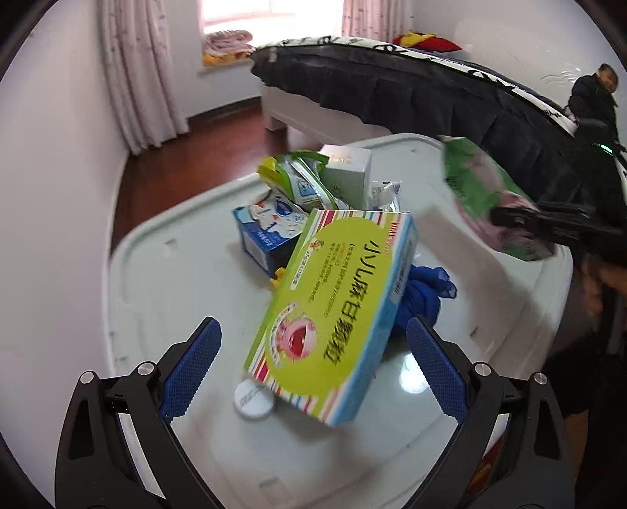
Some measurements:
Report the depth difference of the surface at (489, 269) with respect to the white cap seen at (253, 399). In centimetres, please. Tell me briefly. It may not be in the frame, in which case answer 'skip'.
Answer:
Around 9.0 centimeters deeper.
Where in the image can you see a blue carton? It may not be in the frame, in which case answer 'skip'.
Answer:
(267, 231)
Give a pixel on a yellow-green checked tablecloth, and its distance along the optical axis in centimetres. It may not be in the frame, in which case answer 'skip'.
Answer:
skip
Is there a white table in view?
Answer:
Yes.
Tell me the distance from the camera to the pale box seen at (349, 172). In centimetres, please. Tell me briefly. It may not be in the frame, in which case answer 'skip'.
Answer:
It's about 24.9 centimeters away.
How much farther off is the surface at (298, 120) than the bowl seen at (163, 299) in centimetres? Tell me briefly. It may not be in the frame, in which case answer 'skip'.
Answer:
skip
